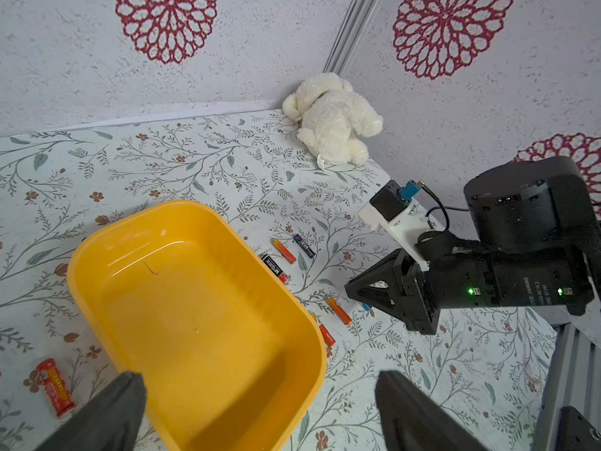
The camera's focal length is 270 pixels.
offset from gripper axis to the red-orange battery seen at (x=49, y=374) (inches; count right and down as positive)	[-7, 5]
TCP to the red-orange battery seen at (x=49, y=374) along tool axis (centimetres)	9
